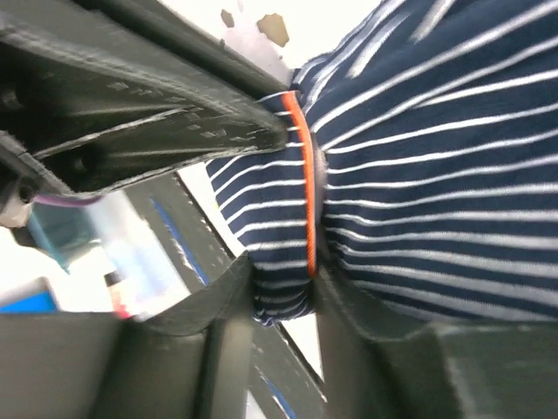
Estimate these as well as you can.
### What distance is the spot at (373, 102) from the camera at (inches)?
3.9 inches.

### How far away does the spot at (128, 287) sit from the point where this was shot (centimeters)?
Around 63.7 centimeters.

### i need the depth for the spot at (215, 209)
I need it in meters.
I'd say 0.229 meters.

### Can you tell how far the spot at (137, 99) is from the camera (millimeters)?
About 103 millimeters.

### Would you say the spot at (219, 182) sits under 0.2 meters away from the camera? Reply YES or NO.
YES

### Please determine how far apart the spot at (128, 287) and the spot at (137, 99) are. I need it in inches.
About 24.2 inches, straight-line.

